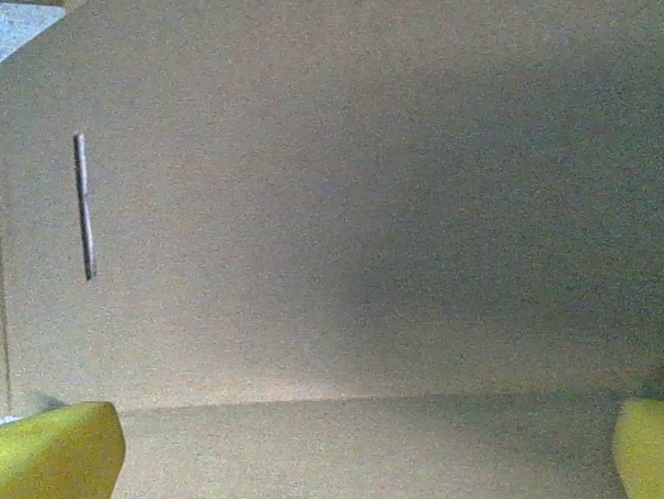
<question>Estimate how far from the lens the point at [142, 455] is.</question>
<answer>176 mm.</answer>
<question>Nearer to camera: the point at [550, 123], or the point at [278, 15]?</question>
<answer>The point at [550, 123].</answer>
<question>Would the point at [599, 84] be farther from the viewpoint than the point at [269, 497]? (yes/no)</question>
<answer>No.</answer>
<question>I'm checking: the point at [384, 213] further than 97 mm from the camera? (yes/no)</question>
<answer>Yes.</answer>
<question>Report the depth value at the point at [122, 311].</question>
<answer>183 mm.</answer>
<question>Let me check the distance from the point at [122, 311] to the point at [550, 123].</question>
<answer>154 mm.</answer>
